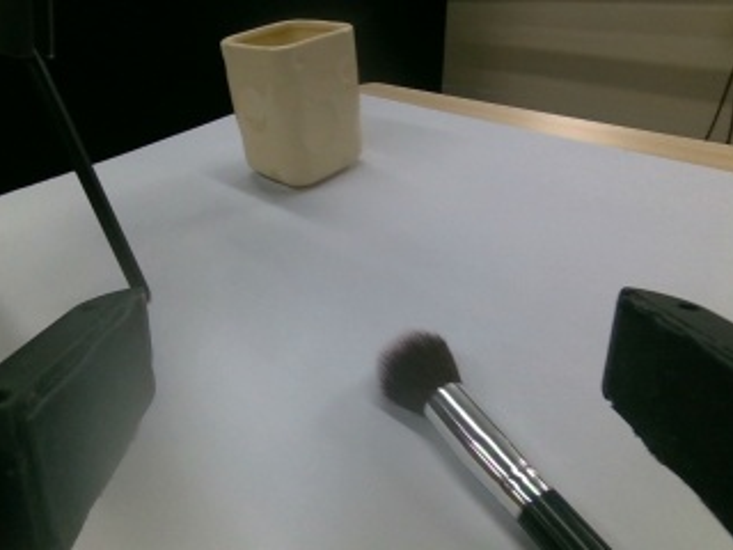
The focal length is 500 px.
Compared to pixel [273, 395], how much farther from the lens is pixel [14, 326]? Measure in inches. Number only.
2.1
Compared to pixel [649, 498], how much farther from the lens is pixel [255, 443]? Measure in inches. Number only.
1.1
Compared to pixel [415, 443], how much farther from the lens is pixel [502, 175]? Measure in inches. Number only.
7.2
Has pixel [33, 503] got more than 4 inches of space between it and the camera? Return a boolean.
False
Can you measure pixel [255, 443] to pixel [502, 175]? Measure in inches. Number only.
10.8
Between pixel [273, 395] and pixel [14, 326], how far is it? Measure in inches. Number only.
7.0
